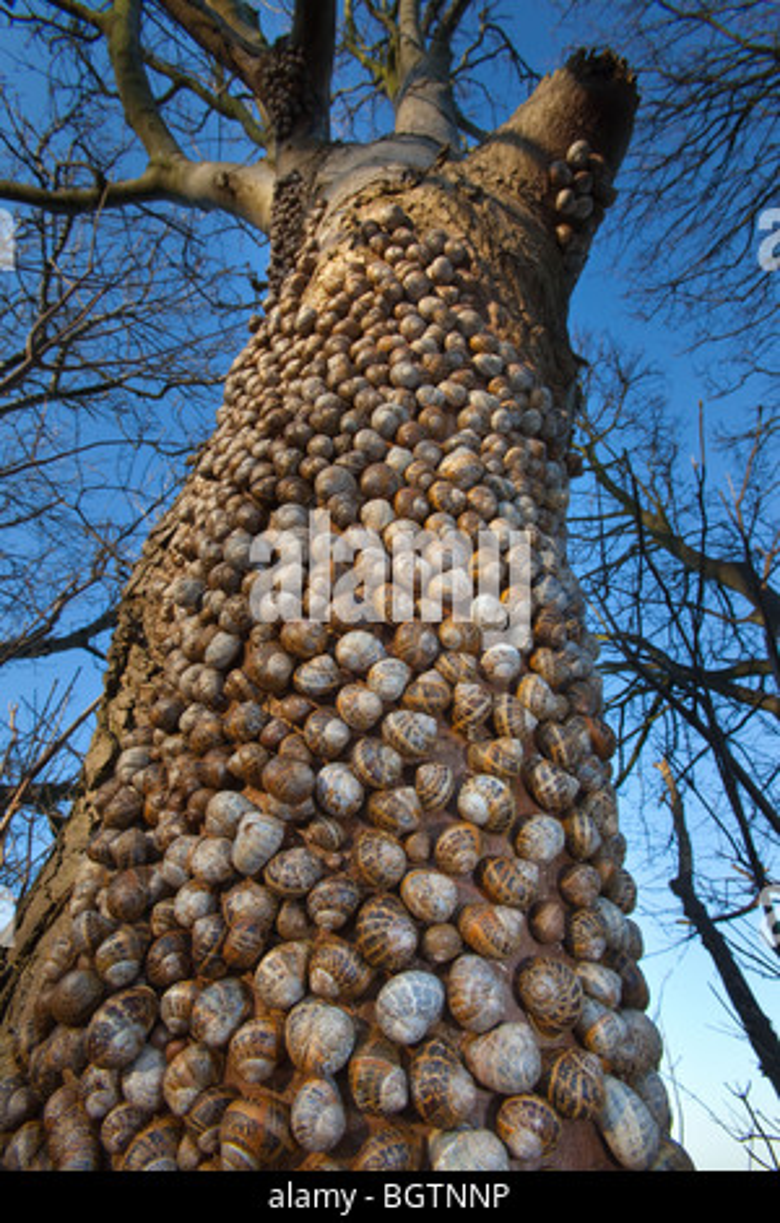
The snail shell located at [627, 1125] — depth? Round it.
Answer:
26 centimeters
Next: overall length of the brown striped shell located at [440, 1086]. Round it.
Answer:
3 centimeters
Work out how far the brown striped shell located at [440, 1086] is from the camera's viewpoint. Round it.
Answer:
25 centimeters
